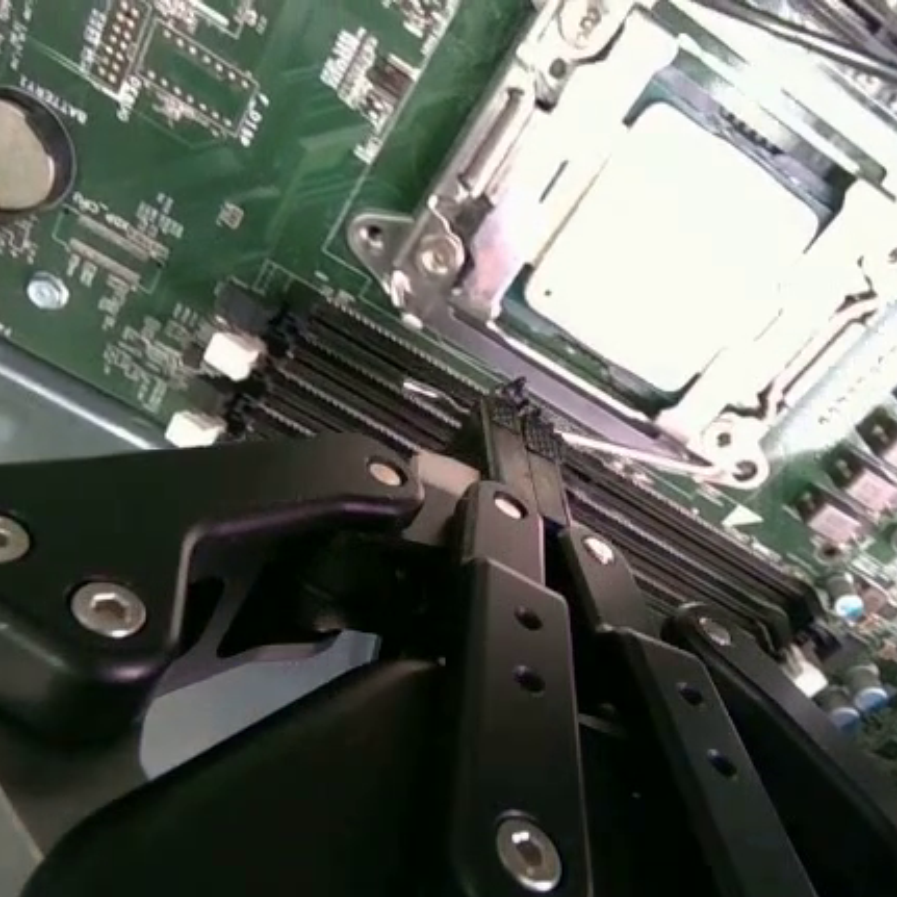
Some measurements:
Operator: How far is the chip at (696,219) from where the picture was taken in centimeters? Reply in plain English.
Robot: Approximately 14.6 centimetres.
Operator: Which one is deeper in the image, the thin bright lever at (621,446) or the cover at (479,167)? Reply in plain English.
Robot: The farther one is the thin bright lever.
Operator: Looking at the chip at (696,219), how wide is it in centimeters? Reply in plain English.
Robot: Approximately 4.3 centimetres.
